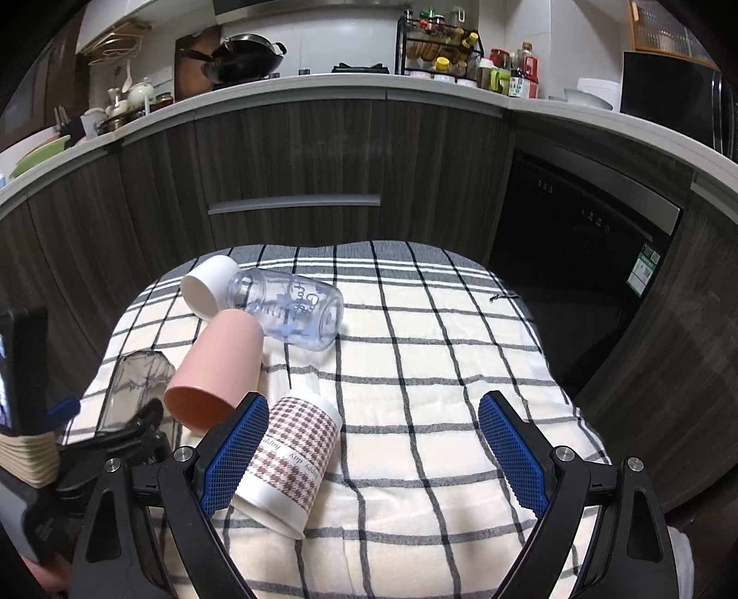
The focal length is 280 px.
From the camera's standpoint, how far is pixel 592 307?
46.5cm

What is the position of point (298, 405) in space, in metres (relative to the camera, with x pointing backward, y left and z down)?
(-0.185, 0.052, 0.062)

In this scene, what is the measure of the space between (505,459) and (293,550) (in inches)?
6.53

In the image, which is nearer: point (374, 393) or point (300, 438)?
point (300, 438)

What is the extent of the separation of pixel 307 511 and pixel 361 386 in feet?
0.454

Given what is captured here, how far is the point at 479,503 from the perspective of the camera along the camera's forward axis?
175 mm

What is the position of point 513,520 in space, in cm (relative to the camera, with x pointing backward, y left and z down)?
(-16.0, -10.9, 16.0)

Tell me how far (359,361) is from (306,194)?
2.392ft

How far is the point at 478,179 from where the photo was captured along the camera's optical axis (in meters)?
0.811

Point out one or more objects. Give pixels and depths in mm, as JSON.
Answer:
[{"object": "black dishwasher", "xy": [581, 240], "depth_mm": 485}, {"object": "houndstooth cup", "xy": [295, 456], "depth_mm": 152}]

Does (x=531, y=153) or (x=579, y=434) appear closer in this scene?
(x=579, y=434)

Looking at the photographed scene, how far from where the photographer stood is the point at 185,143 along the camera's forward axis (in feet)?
2.122

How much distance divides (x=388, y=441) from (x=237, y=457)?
165mm

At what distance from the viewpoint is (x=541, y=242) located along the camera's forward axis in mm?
647

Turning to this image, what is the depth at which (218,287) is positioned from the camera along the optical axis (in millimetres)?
291

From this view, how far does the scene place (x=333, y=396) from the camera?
0.255m

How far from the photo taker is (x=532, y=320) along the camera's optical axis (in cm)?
34.8
